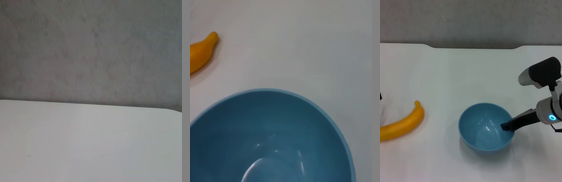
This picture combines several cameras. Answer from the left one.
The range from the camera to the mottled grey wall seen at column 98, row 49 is 48.5 centimeters.
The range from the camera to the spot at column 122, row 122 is 46.2 centimeters.
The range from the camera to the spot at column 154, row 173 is 32.7 centimeters.
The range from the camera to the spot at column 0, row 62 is 51.1 centimeters.
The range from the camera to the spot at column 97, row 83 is 51.6 centimeters.
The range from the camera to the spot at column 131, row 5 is 44.9 centimeters.
